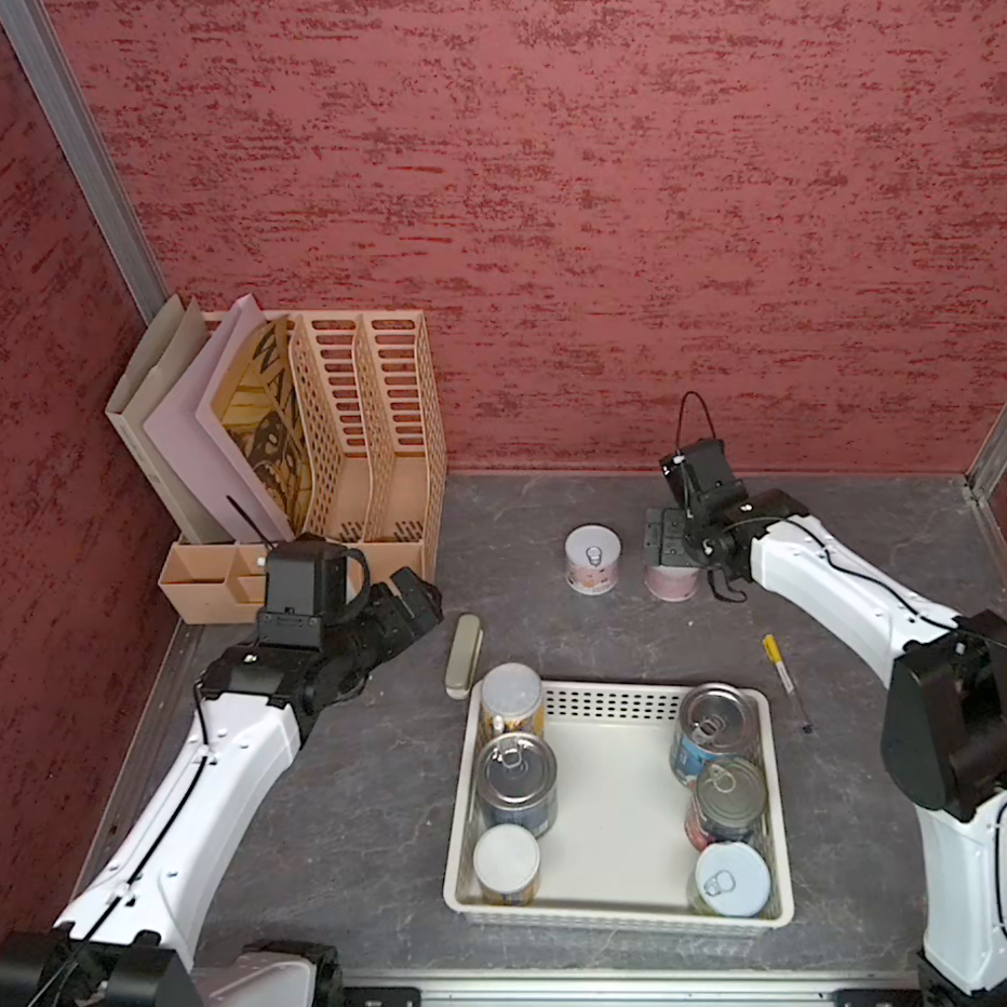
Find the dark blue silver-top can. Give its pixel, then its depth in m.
(514, 768), 0.815 m
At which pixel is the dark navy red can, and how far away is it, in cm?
(732, 804), 79.8 cm
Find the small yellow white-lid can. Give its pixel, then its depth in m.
(506, 860), 0.786 m
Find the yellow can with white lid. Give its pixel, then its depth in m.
(511, 701), 0.827 m
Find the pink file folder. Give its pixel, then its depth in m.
(201, 469), 0.958 m
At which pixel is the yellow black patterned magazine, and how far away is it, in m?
(262, 402), 1.015 m
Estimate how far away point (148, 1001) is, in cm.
38.8
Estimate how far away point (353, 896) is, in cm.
83.8
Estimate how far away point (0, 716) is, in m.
0.764
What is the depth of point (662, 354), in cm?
109.8
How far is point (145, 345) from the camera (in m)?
0.953
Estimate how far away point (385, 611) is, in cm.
73.8
